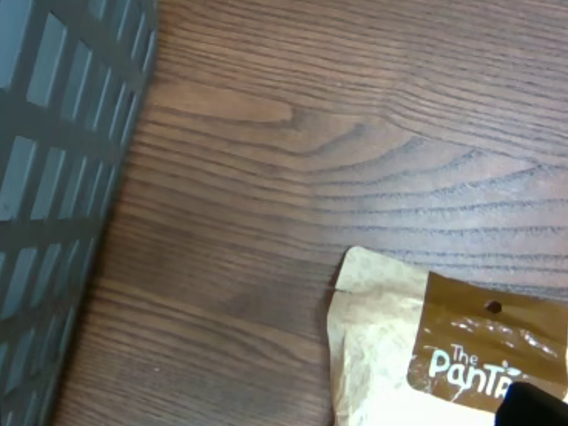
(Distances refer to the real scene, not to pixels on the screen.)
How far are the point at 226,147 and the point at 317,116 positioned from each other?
53 mm

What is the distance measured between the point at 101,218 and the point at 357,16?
17.8 cm

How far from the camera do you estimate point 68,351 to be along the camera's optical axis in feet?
0.924

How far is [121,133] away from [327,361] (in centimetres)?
16.6

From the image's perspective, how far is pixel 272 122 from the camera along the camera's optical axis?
11.08 inches

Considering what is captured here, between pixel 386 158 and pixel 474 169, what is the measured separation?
4.6cm

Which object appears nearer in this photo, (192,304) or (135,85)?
(135,85)

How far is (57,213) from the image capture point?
201 millimetres

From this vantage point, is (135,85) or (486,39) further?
(486,39)

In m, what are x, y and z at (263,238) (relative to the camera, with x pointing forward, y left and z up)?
(0.279, 0.012, -0.014)

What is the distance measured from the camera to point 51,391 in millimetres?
267

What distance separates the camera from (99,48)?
19.4cm

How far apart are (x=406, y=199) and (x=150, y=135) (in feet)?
0.482

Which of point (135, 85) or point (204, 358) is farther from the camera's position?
point (204, 358)

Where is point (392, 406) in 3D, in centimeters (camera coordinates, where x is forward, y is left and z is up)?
(24.0, -5.1, -9.2)

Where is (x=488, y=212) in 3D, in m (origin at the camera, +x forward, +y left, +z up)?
(0.276, -0.106, 0.000)

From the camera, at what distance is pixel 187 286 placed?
28.0 centimetres

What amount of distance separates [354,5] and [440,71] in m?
0.059

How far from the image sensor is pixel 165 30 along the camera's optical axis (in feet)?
0.939

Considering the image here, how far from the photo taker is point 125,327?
28.1cm

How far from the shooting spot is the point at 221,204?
0.281m
